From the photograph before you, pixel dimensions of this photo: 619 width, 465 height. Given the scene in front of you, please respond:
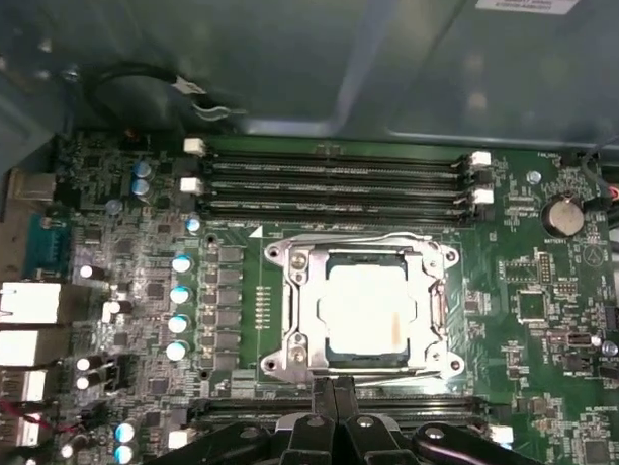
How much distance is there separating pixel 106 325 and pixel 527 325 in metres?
0.22

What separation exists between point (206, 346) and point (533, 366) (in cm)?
17.2

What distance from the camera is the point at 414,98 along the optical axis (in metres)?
0.18

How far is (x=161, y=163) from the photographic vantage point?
0.697ft

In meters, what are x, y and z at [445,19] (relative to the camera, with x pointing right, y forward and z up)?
(0.045, 0.133, 0.071)

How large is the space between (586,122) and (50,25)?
23.9cm

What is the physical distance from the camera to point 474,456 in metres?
0.09

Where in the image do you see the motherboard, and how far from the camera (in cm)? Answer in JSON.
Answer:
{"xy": [532, 323], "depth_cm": 21.6}

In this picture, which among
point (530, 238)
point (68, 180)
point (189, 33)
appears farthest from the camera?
point (530, 238)

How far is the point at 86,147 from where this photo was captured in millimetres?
211

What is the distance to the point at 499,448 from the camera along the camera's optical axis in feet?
0.32

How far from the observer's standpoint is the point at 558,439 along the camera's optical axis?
20.6cm

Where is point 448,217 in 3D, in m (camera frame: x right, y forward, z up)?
(0.076, 0.218, 0.008)

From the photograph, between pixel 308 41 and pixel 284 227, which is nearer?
pixel 308 41

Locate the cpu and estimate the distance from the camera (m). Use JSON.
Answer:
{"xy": [362, 310], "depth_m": 0.200}

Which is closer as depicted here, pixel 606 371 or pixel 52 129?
pixel 52 129

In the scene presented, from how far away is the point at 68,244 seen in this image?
0.20 metres

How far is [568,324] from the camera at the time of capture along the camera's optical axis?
0.22 metres

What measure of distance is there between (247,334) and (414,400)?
0.296 ft
